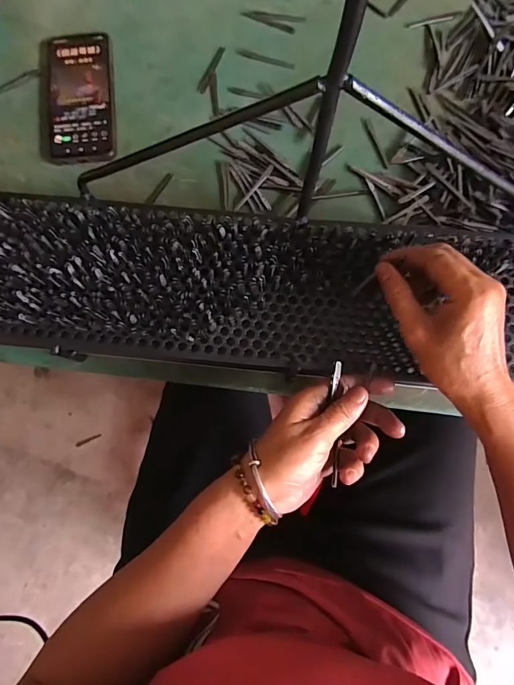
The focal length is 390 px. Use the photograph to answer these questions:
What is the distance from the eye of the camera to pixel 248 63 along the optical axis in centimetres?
47.1

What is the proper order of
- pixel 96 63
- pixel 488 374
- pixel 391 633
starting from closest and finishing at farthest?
pixel 488 374 → pixel 391 633 → pixel 96 63

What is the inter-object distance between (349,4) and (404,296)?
0.174 metres

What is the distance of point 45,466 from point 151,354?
832mm

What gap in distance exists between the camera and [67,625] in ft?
0.965

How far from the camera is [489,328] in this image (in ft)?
0.847

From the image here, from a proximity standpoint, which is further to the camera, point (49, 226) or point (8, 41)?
point (8, 41)

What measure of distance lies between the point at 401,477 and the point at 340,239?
0.860ft

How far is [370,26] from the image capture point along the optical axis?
1.543 ft

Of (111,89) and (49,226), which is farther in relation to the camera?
(111,89)

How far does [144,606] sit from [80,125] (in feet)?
1.594

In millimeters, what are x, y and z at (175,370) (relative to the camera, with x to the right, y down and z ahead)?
(-85, 29, 407)

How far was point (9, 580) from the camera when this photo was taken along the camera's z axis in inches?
38.16

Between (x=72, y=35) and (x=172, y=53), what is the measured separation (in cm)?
12.5

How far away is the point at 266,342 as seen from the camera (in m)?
0.346

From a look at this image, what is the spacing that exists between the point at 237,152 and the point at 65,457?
889 mm

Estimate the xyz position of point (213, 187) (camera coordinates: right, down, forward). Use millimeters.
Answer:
(-49, -175, 442)

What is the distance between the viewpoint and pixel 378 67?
46.4 cm

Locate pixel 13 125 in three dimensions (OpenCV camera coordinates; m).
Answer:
(-0.282, -0.251, 0.452)

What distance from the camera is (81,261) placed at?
1.129 ft

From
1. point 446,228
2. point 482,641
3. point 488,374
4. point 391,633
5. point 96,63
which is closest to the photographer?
point 488,374

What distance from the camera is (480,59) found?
0.457 metres

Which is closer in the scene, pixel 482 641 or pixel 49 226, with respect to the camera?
pixel 49 226
